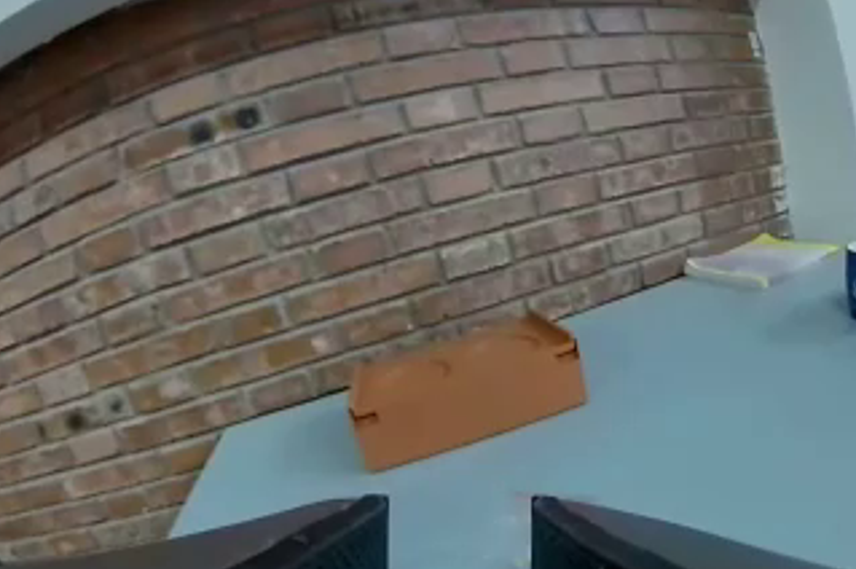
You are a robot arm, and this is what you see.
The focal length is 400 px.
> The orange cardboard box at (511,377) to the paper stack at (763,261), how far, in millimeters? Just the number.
590
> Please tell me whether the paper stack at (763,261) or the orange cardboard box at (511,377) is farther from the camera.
paper stack
